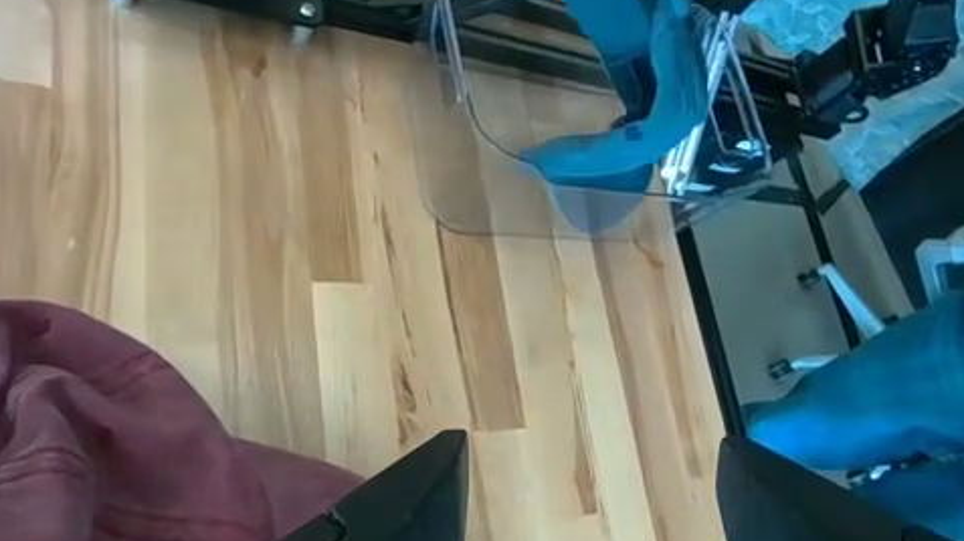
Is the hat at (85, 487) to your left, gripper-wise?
Yep.
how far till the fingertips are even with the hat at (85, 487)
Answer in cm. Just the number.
10.7
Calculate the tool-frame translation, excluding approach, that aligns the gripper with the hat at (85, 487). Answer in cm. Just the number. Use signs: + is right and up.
-17.8, -7.0
